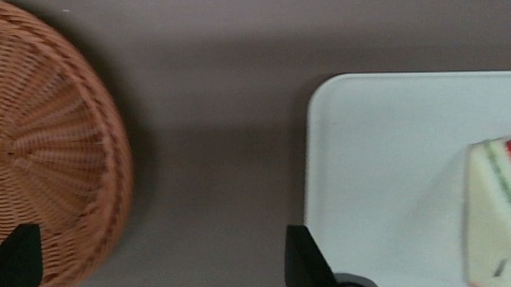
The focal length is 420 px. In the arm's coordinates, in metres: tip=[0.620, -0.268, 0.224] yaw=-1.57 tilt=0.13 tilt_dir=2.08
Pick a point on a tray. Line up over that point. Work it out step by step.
Tray: pixel (366, 157)
Going straight down, the gripper lands at: (210, 99)
Error right in the picture ≈ 0.141 m
Error up in the picture ≈ -0.052 m
Picture right, in the arm's axes = (cos(yaw), sin(yaw)) = (cos(-1.57), sin(-1.57)) = (0.001, -1.000)
Picture up, in the arm's axes = (-sin(yaw), cos(yaw)) = (1.000, 0.001)
Move = error right · picture right + error up · picture up = 0.141 · (0.001, -1.000) + (-0.052) · (1.000, 0.001) = (-0.052, -0.141) m
New position = tip + move = (0.620, -0.268) + (-0.052, -0.141) = (0.568, -0.409) m
Length of the move = √((-0.052)² + (-0.141)²) = 0.150 m
Lined up before moving (within 0.02 m)? 0.150 ≥ 0.02, so no
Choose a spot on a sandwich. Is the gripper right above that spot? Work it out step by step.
Sandwich: pixel (505, 221)
Going straight down, the gripper lands at: (210, 99)
Error right in the picture ≈ 0.257 m
Error up in the picture ≈ -0.101 m
Picture right, in the arm's axes = (cos(yaw), sin(yaw)) = (cos(-1.57), sin(-1.57)) = (0.001, -1.000)
Picture up, in the arm's axes = (-sin(yaw), cos(yaw)) = (1.000, 0.001)
Move = error right · picture right + error up · picture up = 0.257 · (0.001, -1.000) + (-0.101) · (1.000, 0.001) = (-0.101, -0.257) m
New position = tip + move = (0.620, -0.268) + (-0.101, -0.257) = (0.519, -0.525) m
Length of the move = √((-0.101)² + (-0.257)²) = 0.276 m
Lined up (within 0.02 m)? 0.276 ≥ 0.02, so no
